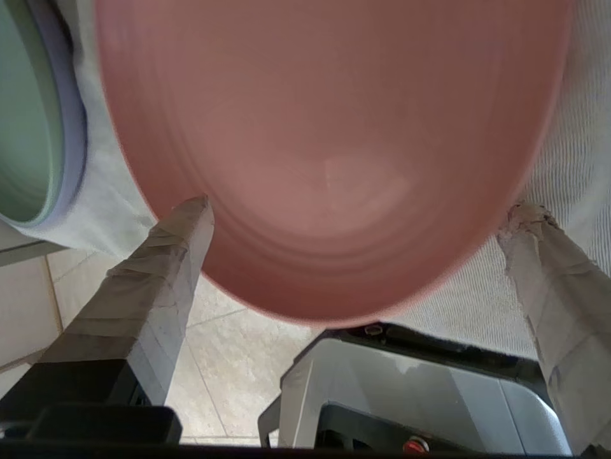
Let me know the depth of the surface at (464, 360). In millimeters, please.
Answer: It's roughly 401 millimeters from the lens.
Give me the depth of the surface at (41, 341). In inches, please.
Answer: 62.6 inches.
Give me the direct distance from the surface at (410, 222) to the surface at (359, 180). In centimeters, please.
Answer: Roughly 2.5 centimeters.
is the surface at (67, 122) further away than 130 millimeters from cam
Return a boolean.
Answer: True
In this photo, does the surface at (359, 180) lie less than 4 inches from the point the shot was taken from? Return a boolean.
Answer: False
